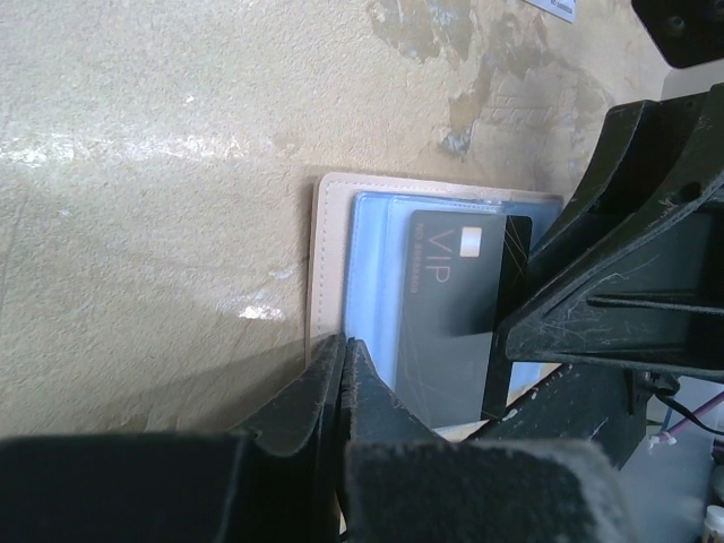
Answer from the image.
The range from the camera to the spot at <643, 304> is 150 millimetres.
The spot at <420, 191> appears at a camera distance of 159 millimetres.
The Euclidean distance from the spot at <421, 257> to the spot at <420, 191> measures 24 millimetres.
The front-to-back separation from the spot at <682, 117> back to the spot at <534, 122> is 55 millimetres.
Comparing the spot at <224, 45> and the spot at <421, 257>, the more distant object is the spot at <421, 257>.
